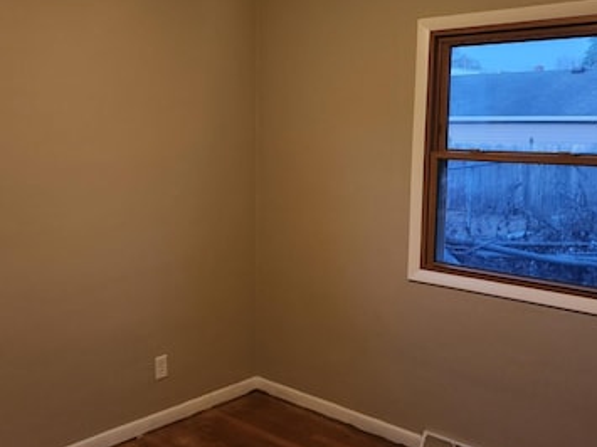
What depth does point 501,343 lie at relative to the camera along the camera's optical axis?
3.12m

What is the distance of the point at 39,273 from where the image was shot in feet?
9.73

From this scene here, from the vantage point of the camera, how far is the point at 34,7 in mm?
2814

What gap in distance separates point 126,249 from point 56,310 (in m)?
0.44

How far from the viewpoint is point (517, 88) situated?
3.00m

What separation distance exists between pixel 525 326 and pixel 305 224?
120cm

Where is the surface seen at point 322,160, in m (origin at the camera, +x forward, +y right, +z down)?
(3.62, 0.11, -0.31)

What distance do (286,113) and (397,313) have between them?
3.78ft

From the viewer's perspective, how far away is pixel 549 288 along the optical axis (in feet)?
9.75

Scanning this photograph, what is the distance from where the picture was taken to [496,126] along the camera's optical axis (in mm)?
3072

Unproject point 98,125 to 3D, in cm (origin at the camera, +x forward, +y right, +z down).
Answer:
(310, -87, -43)

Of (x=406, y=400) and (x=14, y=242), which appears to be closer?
(x=14, y=242)

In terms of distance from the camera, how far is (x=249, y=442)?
11.3 feet

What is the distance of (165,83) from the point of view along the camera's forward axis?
3370 mm

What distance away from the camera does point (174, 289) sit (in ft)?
11.7

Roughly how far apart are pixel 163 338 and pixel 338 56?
161cm

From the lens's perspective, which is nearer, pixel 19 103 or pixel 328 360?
pixel 19 103

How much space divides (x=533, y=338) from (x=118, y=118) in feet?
6.51

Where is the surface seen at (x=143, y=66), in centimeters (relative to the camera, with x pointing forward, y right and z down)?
(326, -70, -72)

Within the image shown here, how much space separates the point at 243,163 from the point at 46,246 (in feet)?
3.99

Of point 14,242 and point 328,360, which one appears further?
point 328,360
